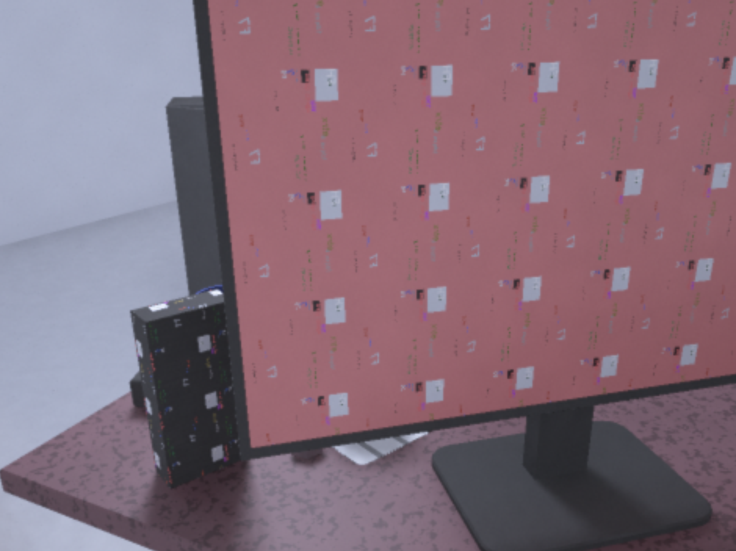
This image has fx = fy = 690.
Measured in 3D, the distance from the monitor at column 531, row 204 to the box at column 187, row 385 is 34.8 cm.
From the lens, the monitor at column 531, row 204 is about 53.8 cm away.
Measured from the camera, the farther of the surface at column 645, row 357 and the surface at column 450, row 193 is the surface at column 645, row 357.
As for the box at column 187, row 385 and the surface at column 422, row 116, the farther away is the box at column 187, row 385.
